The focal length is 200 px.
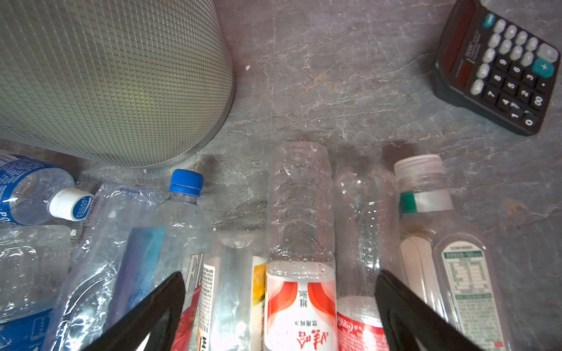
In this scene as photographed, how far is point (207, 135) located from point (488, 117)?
0.332 metres

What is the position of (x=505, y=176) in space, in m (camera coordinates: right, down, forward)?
(0.257, 0.005, 0.221)

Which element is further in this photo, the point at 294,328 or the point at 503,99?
the point at 503,99

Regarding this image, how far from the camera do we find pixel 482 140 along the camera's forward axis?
0.231m

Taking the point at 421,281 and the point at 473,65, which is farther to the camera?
the point at 473,65

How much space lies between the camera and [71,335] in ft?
0.537

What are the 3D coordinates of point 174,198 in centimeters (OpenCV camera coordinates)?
(-10.4, 2.5, 19.8)

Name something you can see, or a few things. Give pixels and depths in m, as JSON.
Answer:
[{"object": "red-labelled bottle", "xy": [362, 331], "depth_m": 0.149}, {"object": "red-and-white labelled bottle", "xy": [299, 303], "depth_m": 0.149}]

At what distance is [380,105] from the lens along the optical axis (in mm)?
247

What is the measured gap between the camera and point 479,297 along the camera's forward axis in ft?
0.481

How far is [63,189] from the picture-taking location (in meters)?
0.212

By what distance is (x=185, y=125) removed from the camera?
0.207m

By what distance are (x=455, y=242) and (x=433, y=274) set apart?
30 mm

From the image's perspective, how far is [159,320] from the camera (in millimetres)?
79

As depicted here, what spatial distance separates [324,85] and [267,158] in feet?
0.387

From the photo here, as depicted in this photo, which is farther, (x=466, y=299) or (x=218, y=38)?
(x=218, y=38)

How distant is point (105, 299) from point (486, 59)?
1.459 ft

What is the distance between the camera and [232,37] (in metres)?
0.281
